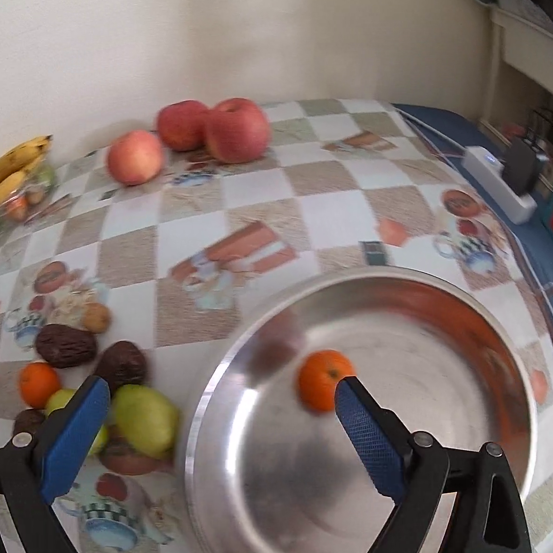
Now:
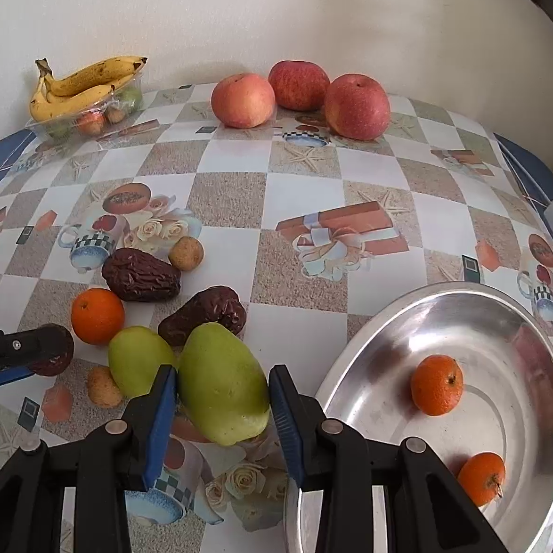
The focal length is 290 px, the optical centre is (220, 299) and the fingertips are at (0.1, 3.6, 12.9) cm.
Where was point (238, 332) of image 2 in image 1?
[142, 376]
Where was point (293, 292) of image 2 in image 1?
[189, 330]
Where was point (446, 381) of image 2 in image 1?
[325, 375]
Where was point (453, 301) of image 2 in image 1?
[330, 293]
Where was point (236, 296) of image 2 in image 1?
[134, 347]
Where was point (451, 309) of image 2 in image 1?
[333, 301]
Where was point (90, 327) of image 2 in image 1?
[33, 396]
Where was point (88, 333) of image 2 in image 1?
[34, 401]
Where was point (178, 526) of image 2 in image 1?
[138, 550]
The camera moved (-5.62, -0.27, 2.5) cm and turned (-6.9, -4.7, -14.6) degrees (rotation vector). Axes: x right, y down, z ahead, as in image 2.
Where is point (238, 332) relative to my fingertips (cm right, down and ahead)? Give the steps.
Same point in image 1: (142, 376)
Lens distortion: small
Without the rotation = (142, 376) rotated by (6.9, 4.7, 14.6) degrees = (156, 321)
Disparity in x = 156 - 238 = -82 px
Pixels from centre = 156 - 220 = -64 px
Depth = (focal length * move right - pixels from centre * move ahead) / disparity = (290 * (-5.62) - (-64) * 2.5) / (-82) = (-1629.8 - (-160)) / (-82) = -1469.8 / (-82) = 17.9 cm
Right of the camera = (x - centre x) * depth / focal length = (238 - 220) * 17.9 / 290 = 1.1 cm
Down from the camera = (y - centre y) * depth / focal length = (332 - 299) * 17.9 / 290 = 2.0 cm
From the fingertips = (right, down, depth) - fingertips = (1.1, 2.0, 17.9) - (0.1, 3.6, 12.9) = (1.0, -1.6, 5.0) cm
Between the fingers? no
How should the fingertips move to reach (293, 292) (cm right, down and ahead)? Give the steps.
Same point in image 1: (189, 330)
Lens distortion: small
Without the rotation = (189, 330) rotated by (6.9, 4.7, 14.6) degrees = (210, 290)
Disparity in x = 210 - 293 = -83 px
Pixels from centre = 210 - 220 = -10 px
Depth = (focal length * move right - pixels from centre * move ahead) / disparity = (290 * (-5.62) - (-10) * 2.5) / (-83) = (-1629.8 - (-25)) / (-83) = -1604.8 / (-83) = 19.3 cm
Right of the camera: about 5.0 cm
Down from the camera: about -0.4 cm
From the fingertips = (right, down, depth) - fingertips = (5.0, -0.4, 19.3) - (0.1, 3.6, 12.9) = (4.9, -4.0, 6.4) cm
Between the fingers? no
